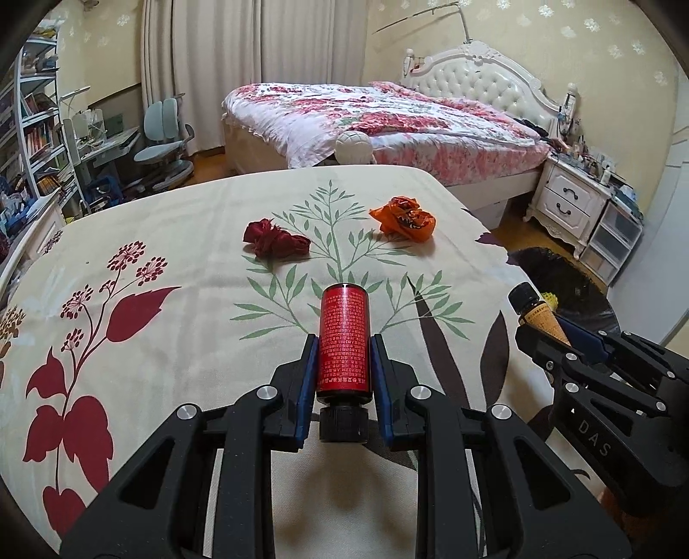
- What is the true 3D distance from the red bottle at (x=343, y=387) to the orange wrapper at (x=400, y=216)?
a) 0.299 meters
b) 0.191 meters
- b
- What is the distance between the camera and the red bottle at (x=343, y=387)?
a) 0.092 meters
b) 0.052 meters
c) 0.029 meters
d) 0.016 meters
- a
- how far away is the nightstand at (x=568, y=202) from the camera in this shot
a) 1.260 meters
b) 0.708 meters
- a
